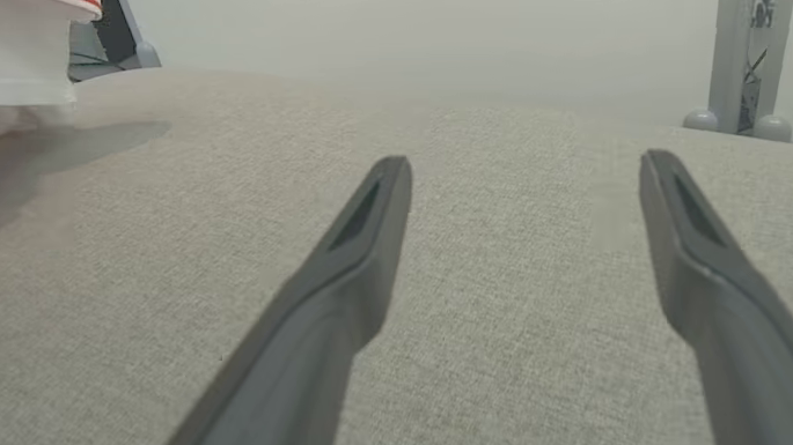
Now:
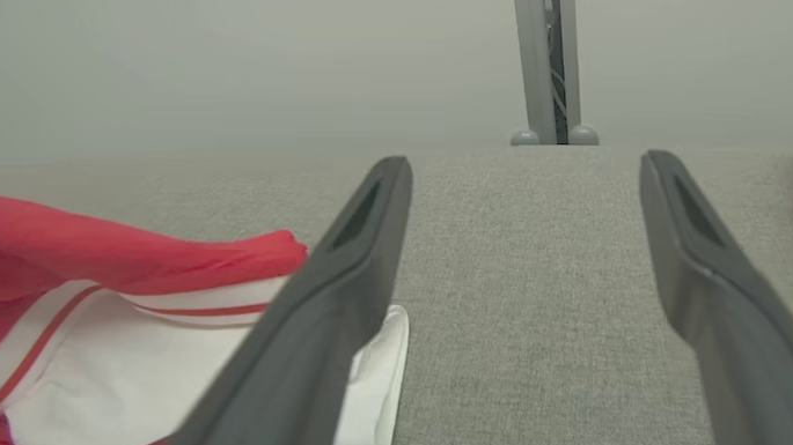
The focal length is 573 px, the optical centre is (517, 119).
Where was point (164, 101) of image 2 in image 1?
[329, 26]
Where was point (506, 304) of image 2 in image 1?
hidden
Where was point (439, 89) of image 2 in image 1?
[611, 52]
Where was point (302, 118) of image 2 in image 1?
[460, 62]
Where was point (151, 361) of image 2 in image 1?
hidden
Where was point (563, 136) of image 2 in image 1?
[746, 124]
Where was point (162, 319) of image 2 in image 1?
hidden
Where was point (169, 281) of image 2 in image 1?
hidden
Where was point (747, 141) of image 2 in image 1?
out of view
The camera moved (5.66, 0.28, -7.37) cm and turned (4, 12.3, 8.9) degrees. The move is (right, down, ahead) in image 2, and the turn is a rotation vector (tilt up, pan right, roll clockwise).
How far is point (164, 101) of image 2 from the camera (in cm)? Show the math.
In image 1: (329, 26)
Lens distortion: small
With the camera's turn undone = (329, 26) rotated by (-4, -12.3, -8.9) degrees = (172, 102)
Parallax in x = 172 - 164 = 8 px, too small to triangulate
Estimated depth ≈ 81.1 cm
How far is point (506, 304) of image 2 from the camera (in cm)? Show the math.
In image 1: hidden, so can't triangulate
Estimated depth ≈ 27.2 cm
